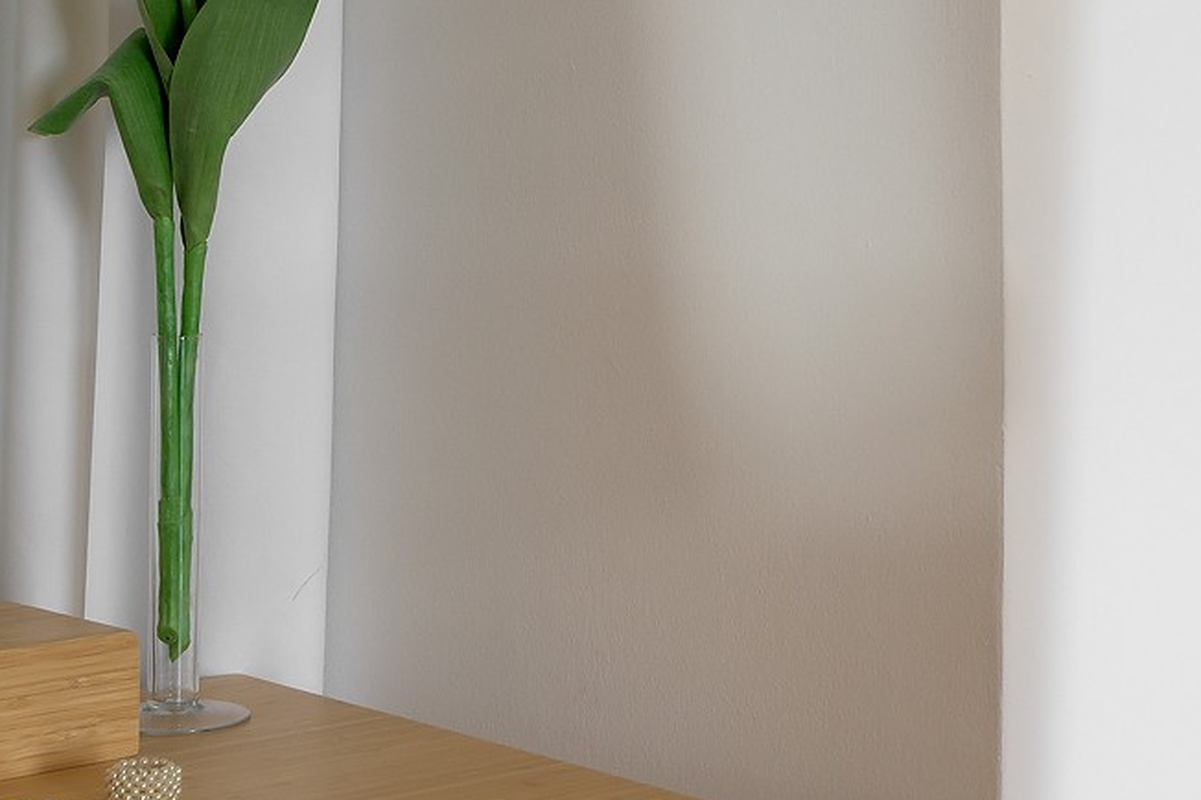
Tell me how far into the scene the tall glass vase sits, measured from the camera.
153 cm

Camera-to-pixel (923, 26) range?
142 cm

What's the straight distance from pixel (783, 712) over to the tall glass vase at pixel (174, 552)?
32 cm

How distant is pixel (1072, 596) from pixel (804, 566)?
13 cm

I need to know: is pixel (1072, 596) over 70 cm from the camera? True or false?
true

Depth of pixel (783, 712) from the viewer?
149 cm

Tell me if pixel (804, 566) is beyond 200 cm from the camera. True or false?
false

